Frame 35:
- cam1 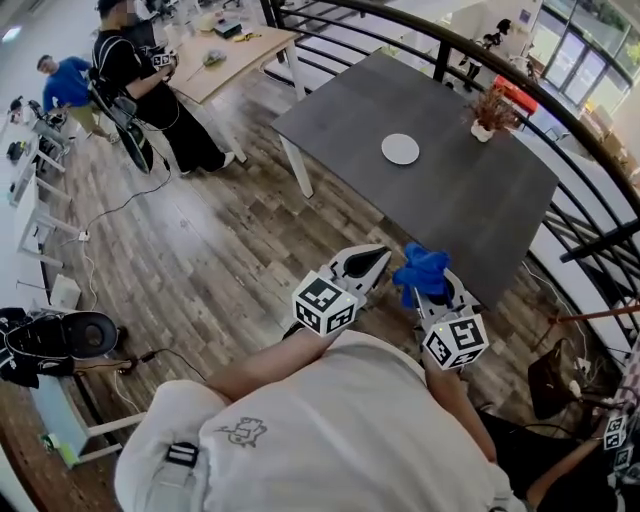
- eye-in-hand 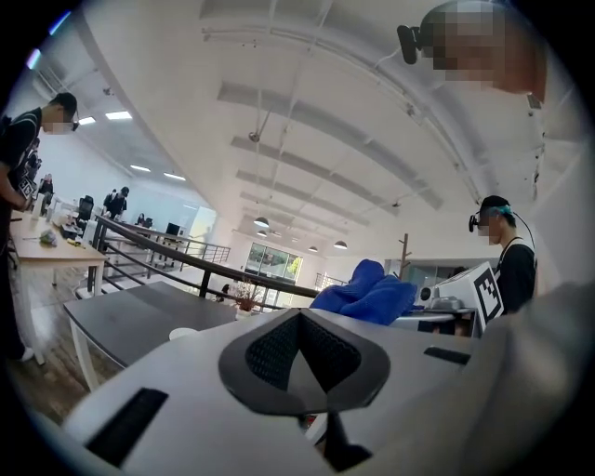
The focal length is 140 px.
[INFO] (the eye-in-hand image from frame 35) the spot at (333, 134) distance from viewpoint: 2.15 m
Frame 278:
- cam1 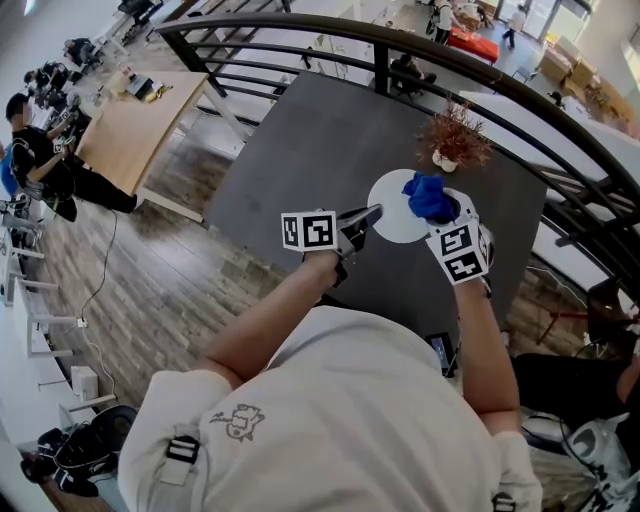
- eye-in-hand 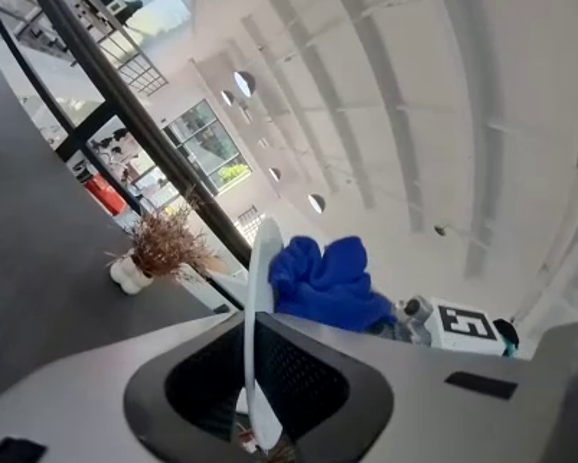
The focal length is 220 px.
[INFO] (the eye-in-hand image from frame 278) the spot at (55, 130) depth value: 2.28 m
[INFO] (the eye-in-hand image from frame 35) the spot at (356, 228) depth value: 5.66 m
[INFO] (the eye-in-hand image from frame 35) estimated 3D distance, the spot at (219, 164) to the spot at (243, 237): 4.16 m
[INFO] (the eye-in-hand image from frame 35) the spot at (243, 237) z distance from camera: 6.80 m
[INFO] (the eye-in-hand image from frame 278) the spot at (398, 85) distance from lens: 2.61 m
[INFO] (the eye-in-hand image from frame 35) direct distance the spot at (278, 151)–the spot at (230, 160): 1.55 m
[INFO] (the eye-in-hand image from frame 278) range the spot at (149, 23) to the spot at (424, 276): 7.40 m
